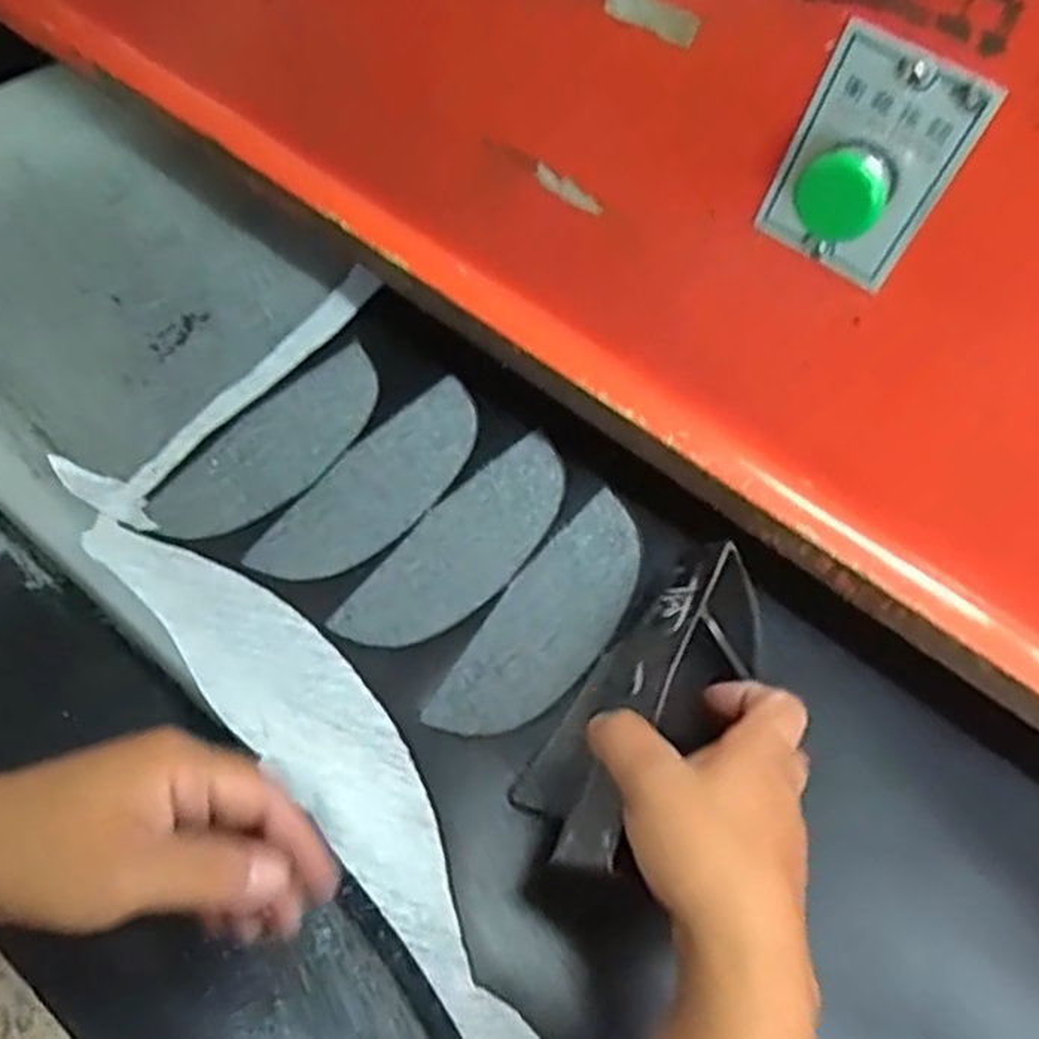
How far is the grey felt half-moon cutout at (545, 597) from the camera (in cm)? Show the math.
Edges: (622, 502), (440, 730)
True size: about 16.3 cm
Size in pixels = sqrt((622 - 440)^2 + (730 - 502)^2) = 292 px
Focal length: about 910 px
Depth = focal length * true size / size in pixels = 910 * 16.3 / 292 = 50.8 cm
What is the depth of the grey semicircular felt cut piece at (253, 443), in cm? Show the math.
Edges: (159, 534), (376, 372)
True size: about 16.3 cm
Size in pixels = sqrt((376 - 159)^2 + (534 - 372)^2) = 271 px
Depth = focal length * true size / size in pixels = 910 * 16.3 / 271 = 54.7 cm
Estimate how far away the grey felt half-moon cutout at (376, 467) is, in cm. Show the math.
Edges: (276, 579), (468, 391)
True size: about 16.0 cm
Size in pixels = sqrt((468 - 276)^2 + (579 - 391)^2) = 269 px
Depth = focal length * true size / size in pixels = 910 * 16.0 / 269 = 54.1 cm
